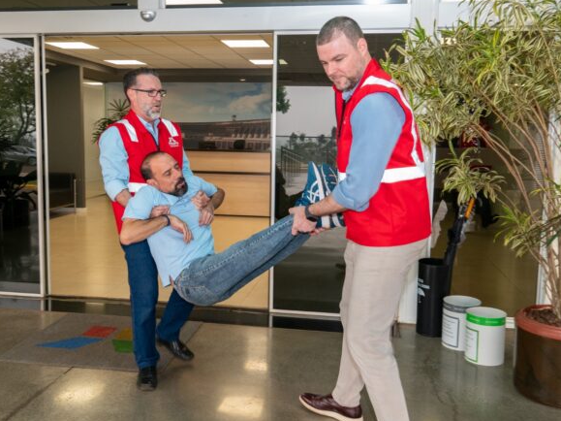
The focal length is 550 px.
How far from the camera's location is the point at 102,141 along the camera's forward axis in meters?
2.83

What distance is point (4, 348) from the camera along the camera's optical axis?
351 cm

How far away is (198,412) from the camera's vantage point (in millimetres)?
2733

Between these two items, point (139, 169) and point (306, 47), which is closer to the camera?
point (139, 169)

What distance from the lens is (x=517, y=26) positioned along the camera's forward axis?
2.68 meters

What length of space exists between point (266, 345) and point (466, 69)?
6.86 feet

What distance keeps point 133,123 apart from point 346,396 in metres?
1.78

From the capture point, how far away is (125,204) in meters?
2.80

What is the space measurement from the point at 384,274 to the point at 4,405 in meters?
2.05

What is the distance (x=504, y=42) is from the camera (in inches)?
102

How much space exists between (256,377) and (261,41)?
670 cm

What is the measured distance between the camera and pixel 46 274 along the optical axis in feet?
15.5

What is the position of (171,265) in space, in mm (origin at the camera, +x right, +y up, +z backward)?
(-529, -267, -2683)

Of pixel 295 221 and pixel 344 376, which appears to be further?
pixel 344 376

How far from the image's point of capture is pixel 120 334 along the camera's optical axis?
377 cm

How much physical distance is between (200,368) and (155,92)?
161cm

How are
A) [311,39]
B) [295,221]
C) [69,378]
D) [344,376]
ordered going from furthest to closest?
[311,39]
[69,378]
[344,376]
[295,221]

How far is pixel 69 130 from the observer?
34.5 feet

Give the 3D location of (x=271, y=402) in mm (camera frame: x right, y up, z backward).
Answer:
(-45, -993, -2857)

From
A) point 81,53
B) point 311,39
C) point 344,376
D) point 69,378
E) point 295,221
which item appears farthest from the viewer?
point 81,53

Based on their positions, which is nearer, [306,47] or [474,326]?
[474,326]

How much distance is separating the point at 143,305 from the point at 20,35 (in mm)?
2843

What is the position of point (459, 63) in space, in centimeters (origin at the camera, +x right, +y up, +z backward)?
(95, 78, -290)
